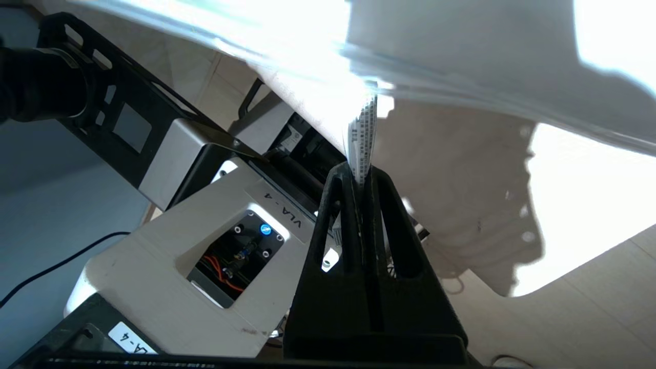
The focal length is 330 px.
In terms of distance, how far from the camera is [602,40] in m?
0.177

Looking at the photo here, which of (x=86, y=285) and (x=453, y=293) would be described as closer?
(x=86, y=285)

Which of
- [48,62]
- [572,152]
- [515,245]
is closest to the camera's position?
[572,152]

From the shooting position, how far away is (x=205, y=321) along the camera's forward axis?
252 mm

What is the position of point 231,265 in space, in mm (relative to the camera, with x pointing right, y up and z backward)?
(-137, -116, -466)

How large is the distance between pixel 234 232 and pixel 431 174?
0.326m

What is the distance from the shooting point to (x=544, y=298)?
1.065 m

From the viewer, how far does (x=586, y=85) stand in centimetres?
18.5

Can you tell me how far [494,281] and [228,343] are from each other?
0.714 feet

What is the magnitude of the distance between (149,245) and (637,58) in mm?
348

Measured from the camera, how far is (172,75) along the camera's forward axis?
119.2cm

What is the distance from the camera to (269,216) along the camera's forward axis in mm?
398

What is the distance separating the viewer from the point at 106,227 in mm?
1118

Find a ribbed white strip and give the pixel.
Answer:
(362, 135)

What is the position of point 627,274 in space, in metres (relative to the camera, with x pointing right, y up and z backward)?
(0.856, -0.264, -0.937)

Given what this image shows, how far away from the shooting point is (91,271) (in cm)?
22.8

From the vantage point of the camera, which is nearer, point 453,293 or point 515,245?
point 515,245

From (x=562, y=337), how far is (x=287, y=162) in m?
1.158
